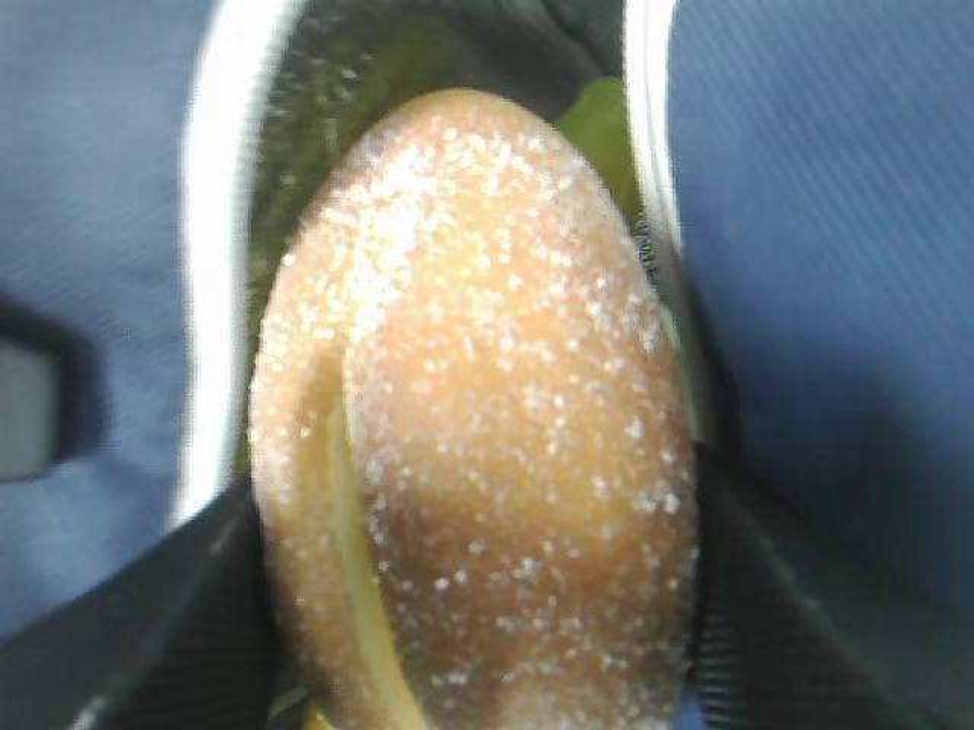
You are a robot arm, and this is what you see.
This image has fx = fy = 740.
The bread located at (472, 444) appears at a camera distance of 8.1 cm.
To point right at the bread located at (472, 444), the image-frame shift for the gripper is up.
